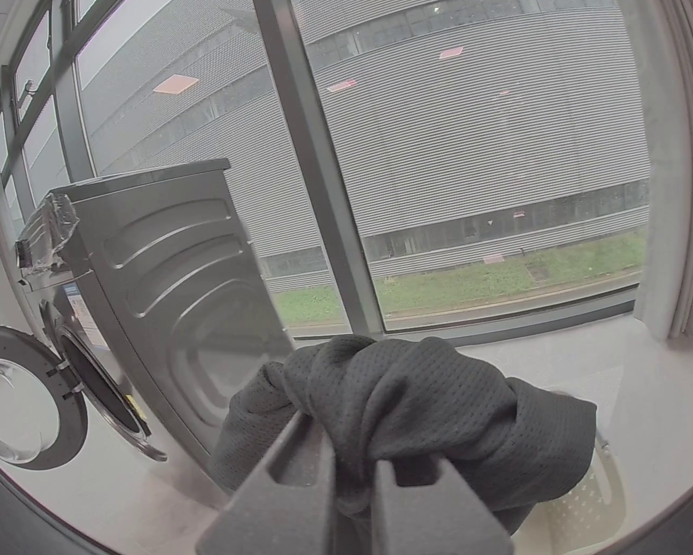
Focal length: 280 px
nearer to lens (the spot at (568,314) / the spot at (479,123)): The spot at (479,123)
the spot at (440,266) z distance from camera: 0.956 m
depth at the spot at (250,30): 0.692 m
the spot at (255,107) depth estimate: 0.824 m
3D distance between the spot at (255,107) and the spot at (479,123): 0.745 m
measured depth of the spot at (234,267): 0.588 m
